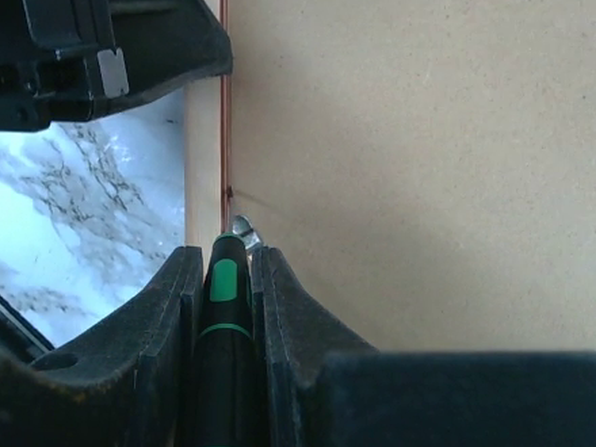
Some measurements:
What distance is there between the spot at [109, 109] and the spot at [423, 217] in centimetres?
12.3
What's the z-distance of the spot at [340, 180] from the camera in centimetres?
20.2
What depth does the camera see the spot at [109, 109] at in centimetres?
11.9
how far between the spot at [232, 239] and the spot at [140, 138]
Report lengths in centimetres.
8.9
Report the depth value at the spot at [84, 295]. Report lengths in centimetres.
22.7
